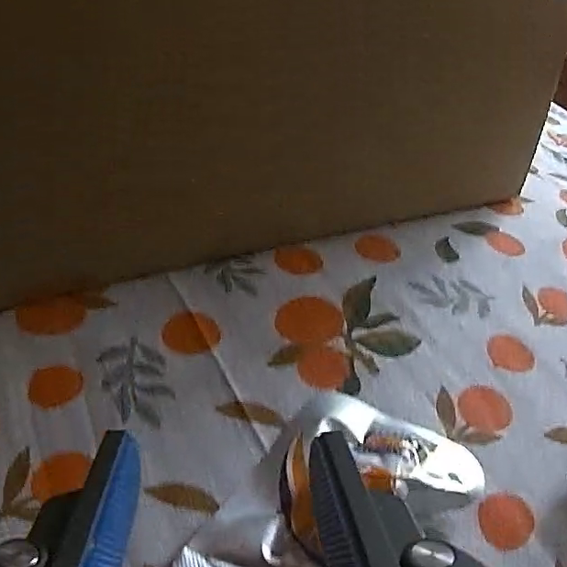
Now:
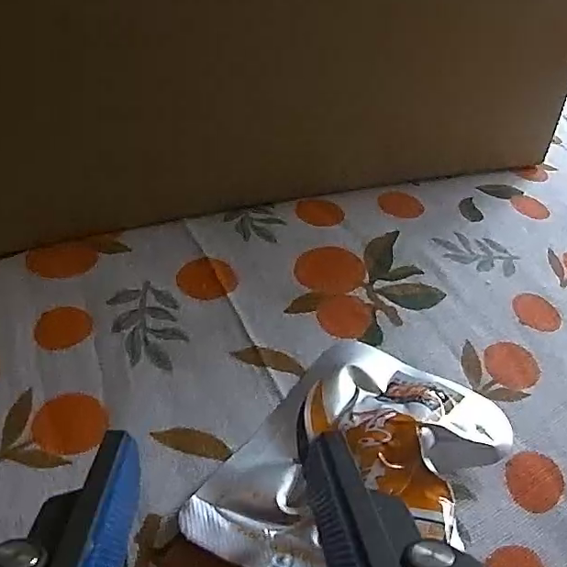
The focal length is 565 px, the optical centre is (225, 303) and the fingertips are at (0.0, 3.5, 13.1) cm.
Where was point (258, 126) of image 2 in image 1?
[236, 182]
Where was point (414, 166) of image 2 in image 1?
[391, 209]
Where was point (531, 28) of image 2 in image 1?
[506, 71]
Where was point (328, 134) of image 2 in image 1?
[306, 185]
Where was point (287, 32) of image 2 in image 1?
[264, 93]
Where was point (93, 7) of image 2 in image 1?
[75, 80]
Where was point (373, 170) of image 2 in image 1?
[351, 214]
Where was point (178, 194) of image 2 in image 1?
[161, 247]
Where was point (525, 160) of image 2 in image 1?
[501, 194]
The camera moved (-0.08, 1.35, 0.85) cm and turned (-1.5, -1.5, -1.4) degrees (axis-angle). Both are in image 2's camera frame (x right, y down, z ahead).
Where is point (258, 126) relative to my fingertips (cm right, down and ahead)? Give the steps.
Match in image 1: (236, 182)
Lens distortion: too large to triangulate
Depth by eye ≈ 19.6 cm
Right of the camera ≈ 1.2 cm
Down from the camera ≈ -6.4 cm
Offset = (right, down, depth) - fingertips = (1.2, -6.4, 19.6) - (0.0, 3.5, 13.1) = (1.2, -9.9, 6.5) cm
Between the fingers? no
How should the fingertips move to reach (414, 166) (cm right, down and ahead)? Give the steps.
Match in image 1: (391, 209)
Lens distortion: too large to triangulate
Depth by eye ≈ 23.7 cm
Right of the camera ≈ 8.4 cm
Down from the camera ≈ -6.1 cm
Offset = (right, down, depth) - fingertips = (8.4, -6.1, 23.7) - (0.0, 3.5, 13.1) = (8.4, -9.6, 10.6) cm
Between the fingers? no
